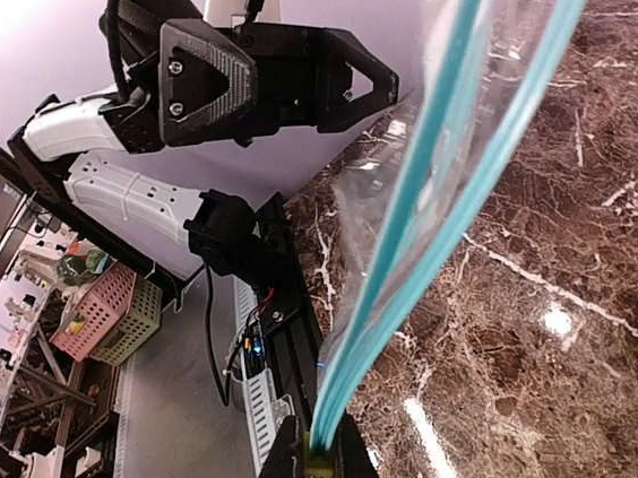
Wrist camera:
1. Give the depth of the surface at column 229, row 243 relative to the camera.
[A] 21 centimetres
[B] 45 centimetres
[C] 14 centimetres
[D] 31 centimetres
B
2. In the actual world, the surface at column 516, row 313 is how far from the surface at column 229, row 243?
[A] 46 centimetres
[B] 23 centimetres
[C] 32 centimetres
C
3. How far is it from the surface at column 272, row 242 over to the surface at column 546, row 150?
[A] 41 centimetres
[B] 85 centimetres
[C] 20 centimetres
A
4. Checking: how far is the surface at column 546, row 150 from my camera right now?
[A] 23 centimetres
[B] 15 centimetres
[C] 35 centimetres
C
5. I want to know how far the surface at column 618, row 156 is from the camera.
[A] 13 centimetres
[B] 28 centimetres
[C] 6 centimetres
B
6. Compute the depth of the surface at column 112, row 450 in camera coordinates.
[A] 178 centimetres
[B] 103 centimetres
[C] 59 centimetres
C
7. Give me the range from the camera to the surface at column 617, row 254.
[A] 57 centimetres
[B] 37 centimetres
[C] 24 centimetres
C
